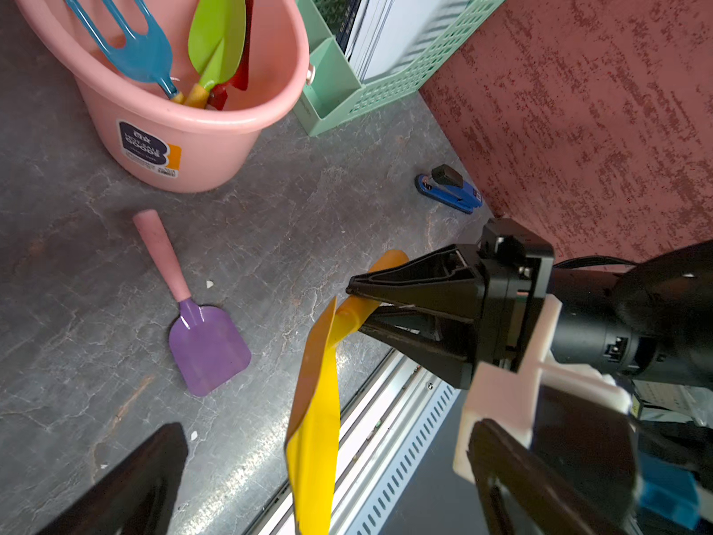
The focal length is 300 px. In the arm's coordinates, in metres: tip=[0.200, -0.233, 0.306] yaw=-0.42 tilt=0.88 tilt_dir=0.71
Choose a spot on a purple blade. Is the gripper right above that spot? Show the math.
Purple blade: pixel (211, 350)
Where the gripper would land: (290, 419)
Gap right in the image ~ -0.004 m
Gap up in the image ~ 0.036 m
Image right, in the arm's axes = (cos(yaw), sin(yaw)) = (cos(-0.42), sin(-0.42)) = (0.913, -0.408)
Image up, in the arm's axes = (-sin(yaw), cos(yaw)) = (0.408, 0.913)
Move = gap right * image right + gap up * image up = -0.004 * (0.913, -0.408) + 0.036 * (0.408, 0.913) = (0.011, 0.035) m
New position = tip + move = (0.200, -0.233) + (0.011, 0.035) = (0.211, -0.198) m
Distance to move = sqrt(0.011**2 + 0.035**2) = 0.037 m
Lined up (within 0.02 m)? 0.037 >= 0.02, so no
